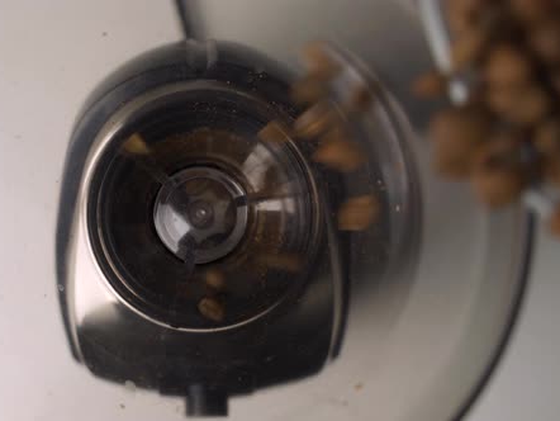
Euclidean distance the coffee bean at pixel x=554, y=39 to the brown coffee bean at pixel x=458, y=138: 2.3 cm.
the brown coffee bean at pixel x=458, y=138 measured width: 0.9 cm.
